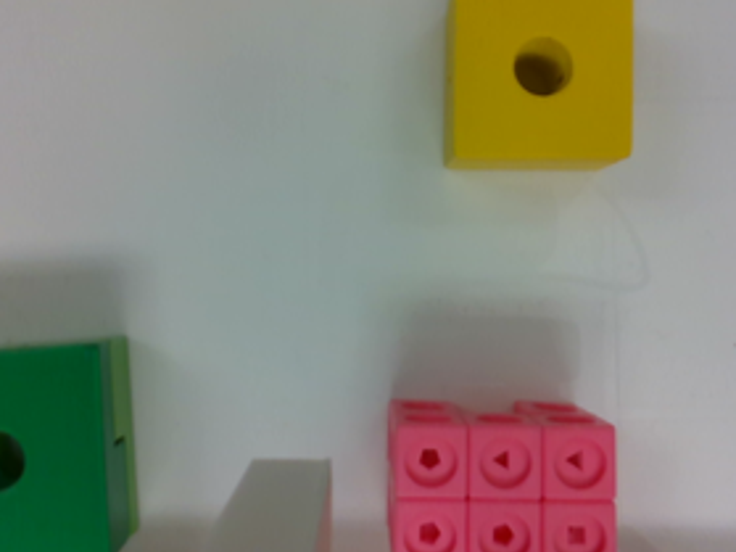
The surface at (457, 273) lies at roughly 9.9 in from the camera.
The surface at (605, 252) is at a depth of 10.0 in.
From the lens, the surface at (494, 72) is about 8.9 in away.
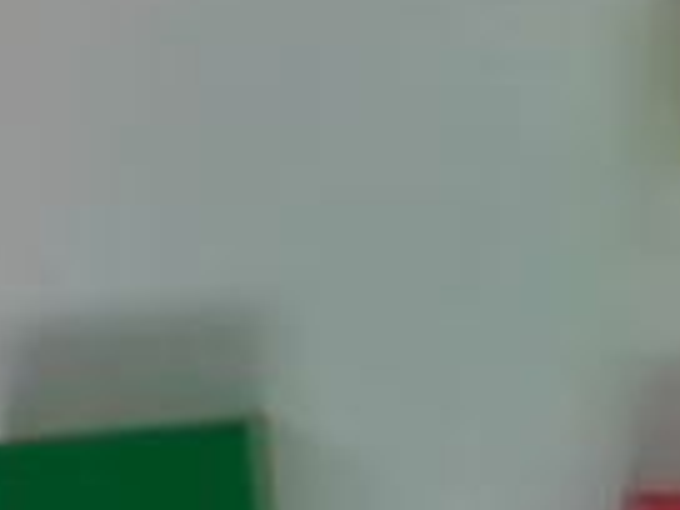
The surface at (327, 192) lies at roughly 13.7 in from the camera.
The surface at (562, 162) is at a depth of 13.5 in.
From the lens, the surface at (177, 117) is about 13.9 in away.
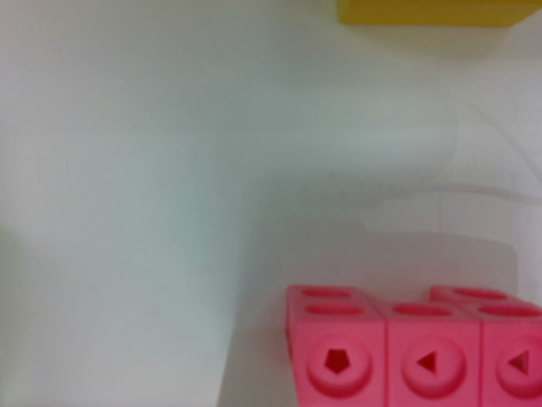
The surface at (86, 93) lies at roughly 5.8 in from the camera.
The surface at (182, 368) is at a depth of 5.9 in.
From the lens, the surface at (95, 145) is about 5.8 in away.
